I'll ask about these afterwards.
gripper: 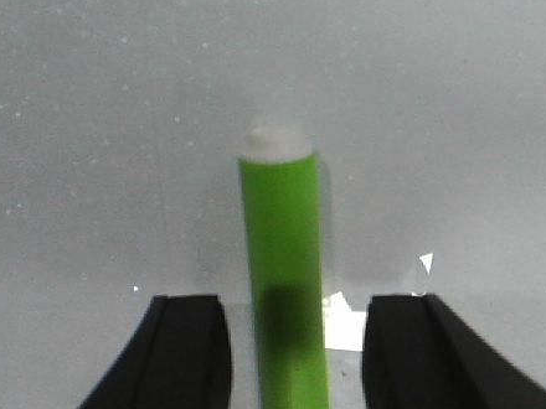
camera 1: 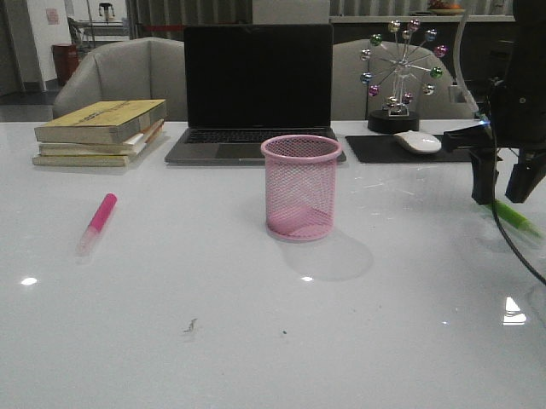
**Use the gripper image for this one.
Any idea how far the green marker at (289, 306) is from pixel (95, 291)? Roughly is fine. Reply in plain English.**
Straight line: 5cm.

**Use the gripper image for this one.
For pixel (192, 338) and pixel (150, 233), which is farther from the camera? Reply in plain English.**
The farther one is pixel (150, 233).

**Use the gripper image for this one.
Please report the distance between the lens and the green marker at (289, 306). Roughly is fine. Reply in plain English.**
I'd say 13cm.

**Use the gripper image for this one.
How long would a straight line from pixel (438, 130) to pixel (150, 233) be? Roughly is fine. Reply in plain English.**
Roughly 7cm in a straight line.

